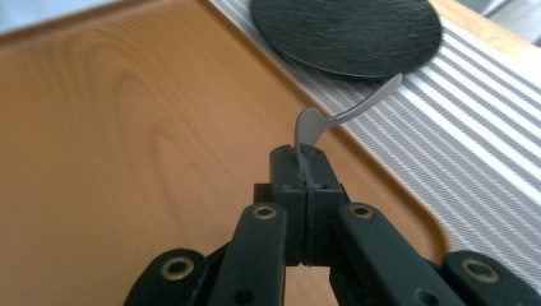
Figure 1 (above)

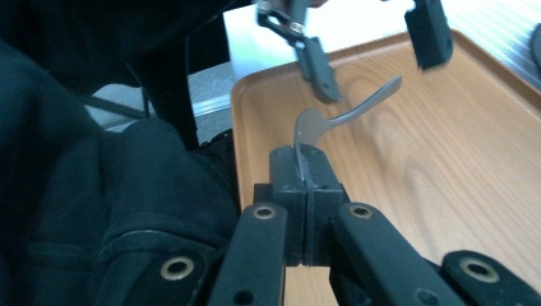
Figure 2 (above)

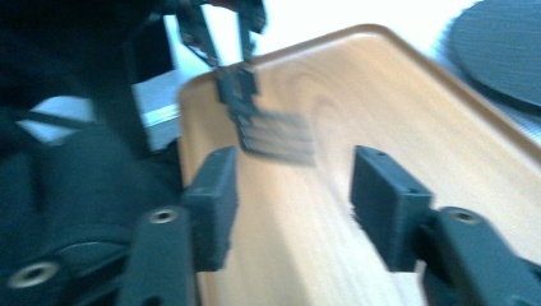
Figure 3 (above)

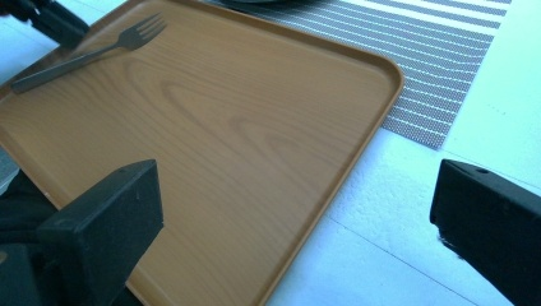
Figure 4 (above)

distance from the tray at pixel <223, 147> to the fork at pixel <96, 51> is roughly 0.231 m
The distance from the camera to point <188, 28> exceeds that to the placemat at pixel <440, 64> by 0.086 m.
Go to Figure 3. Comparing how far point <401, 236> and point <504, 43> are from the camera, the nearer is point <401, 236>.
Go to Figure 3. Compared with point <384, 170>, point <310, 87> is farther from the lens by 0.219 m.
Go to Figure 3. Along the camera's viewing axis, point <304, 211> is 0.215 m out.
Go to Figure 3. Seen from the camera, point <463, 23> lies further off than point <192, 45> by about 0.132 m.
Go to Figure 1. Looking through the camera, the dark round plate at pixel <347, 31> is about 0.296 m away.
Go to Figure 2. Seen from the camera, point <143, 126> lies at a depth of 0.293 m.
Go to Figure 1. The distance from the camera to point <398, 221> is 0.194 m.
